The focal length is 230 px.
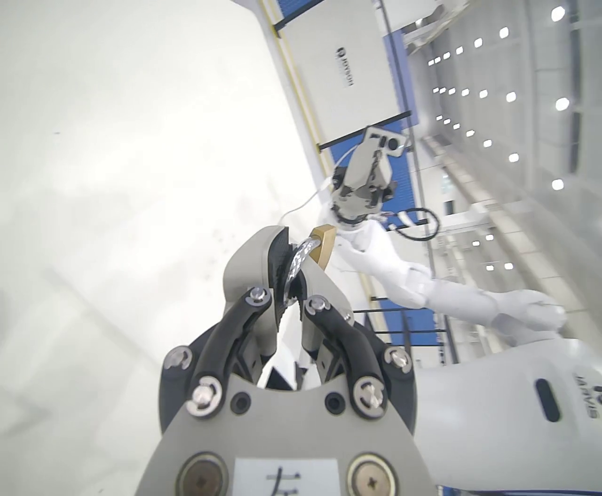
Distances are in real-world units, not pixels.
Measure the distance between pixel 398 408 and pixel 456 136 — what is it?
9335 millimetres

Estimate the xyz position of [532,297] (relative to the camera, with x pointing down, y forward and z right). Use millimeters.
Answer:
(110, 463, 534)

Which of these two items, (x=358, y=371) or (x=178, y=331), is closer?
(x=358, y=371)

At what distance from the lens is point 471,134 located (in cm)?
646.6

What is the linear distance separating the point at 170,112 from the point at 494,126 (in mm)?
8849

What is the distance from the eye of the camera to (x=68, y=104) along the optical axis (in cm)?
17.0

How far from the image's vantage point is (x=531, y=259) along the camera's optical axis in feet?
16.673

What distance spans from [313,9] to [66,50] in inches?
113.94

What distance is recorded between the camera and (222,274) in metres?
0.307

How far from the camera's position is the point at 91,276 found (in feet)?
0.574

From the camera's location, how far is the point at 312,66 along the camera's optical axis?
236.1 centimetres

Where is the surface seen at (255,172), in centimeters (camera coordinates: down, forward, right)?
(-14.2, 41.6, -7.0)

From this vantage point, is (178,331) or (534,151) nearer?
(178,331)

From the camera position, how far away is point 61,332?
153 millimetres

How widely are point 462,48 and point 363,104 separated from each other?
6839mm

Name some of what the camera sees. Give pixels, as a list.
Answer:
- brass lock (325, 244)

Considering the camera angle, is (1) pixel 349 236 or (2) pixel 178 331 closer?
(2) pixel 178 331

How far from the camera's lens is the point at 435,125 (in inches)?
274.96
